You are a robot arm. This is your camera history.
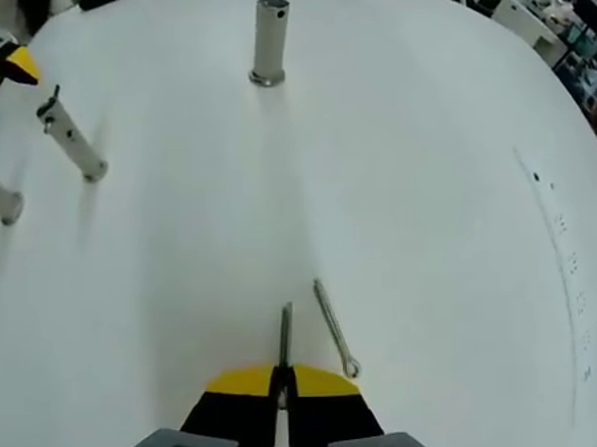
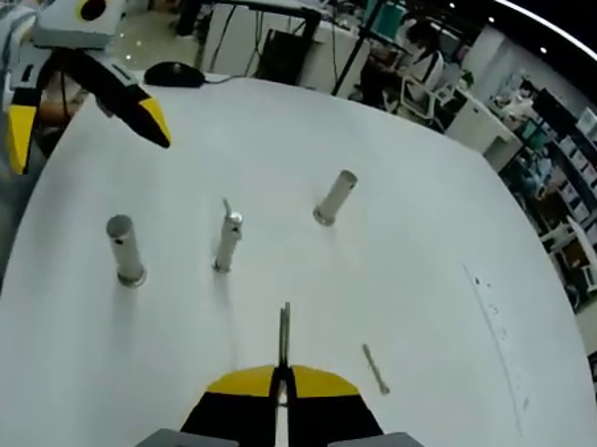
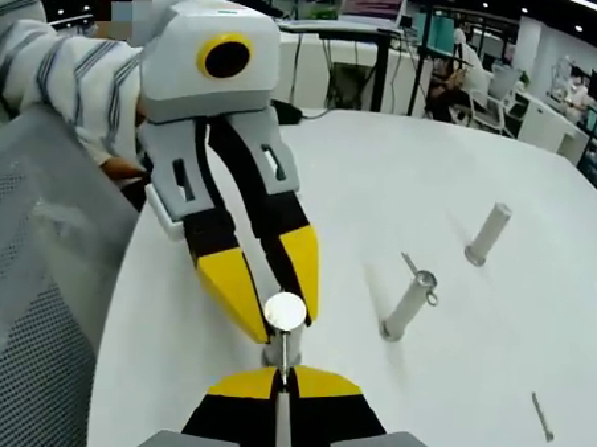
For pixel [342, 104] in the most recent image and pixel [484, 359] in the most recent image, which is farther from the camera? The more distant is pixel [342, 104] in the most recent image.
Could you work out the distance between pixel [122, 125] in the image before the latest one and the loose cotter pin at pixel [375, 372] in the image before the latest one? They're about 16.2in apart.
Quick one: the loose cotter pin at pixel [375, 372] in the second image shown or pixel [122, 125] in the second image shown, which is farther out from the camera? Pixel [122, 125] in the second image shown is farther.
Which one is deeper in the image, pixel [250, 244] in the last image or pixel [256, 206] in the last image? It's pixel [250, 244] in the last image.
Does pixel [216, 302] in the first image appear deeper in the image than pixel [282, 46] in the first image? no
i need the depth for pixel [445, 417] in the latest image I'd say 5.3in.
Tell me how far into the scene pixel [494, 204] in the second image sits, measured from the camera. I'd estimate 24.2in.
